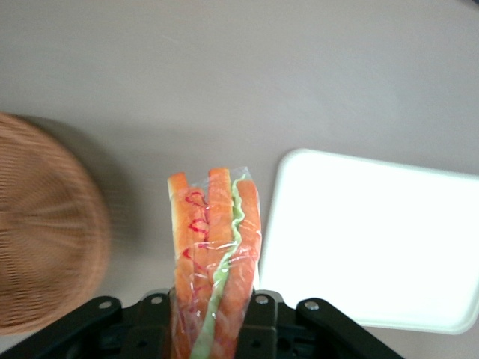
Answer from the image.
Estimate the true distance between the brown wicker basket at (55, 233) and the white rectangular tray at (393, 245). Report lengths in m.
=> 0.497
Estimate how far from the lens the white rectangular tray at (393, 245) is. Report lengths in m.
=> 0.451
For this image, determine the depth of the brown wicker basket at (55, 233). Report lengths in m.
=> 0.395
